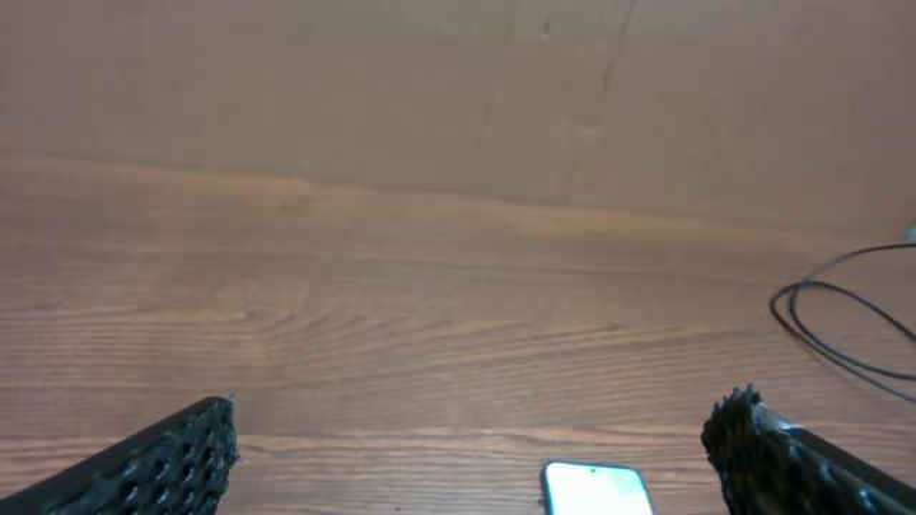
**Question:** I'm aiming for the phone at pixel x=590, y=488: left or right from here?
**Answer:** right

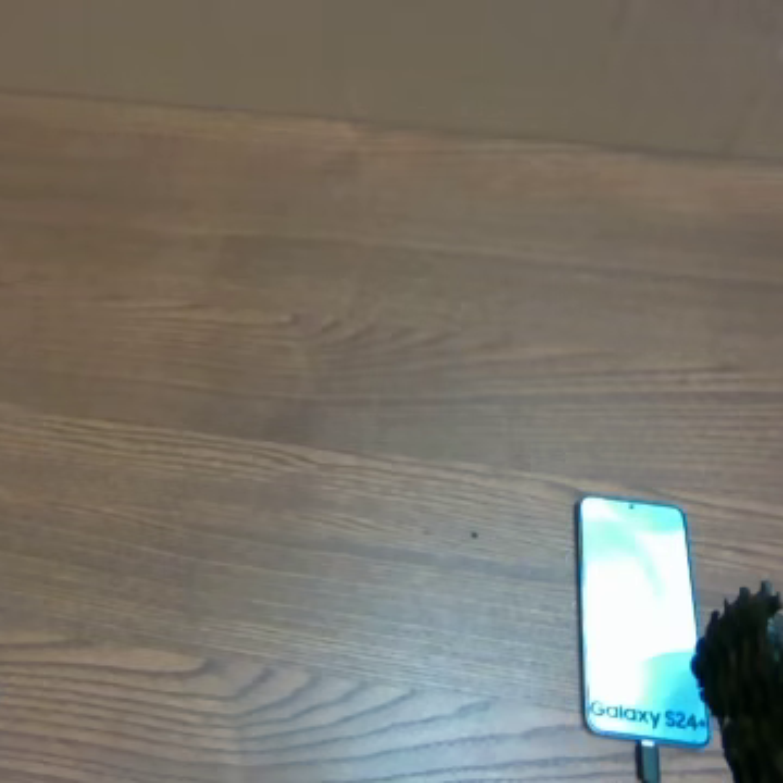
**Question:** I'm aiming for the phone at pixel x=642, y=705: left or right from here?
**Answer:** right

